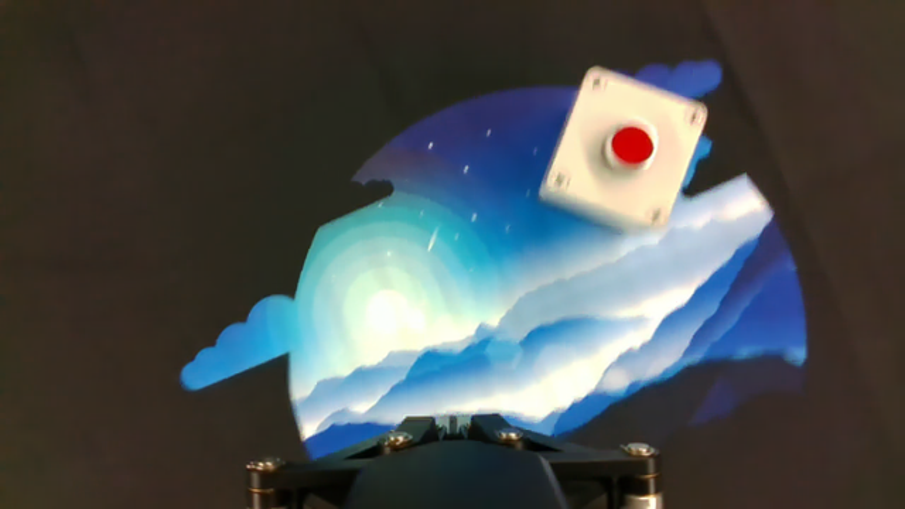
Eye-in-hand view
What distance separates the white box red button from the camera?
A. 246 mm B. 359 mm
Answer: B.
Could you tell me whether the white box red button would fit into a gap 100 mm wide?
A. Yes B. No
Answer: A.
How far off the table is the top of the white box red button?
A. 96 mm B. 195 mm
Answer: A.
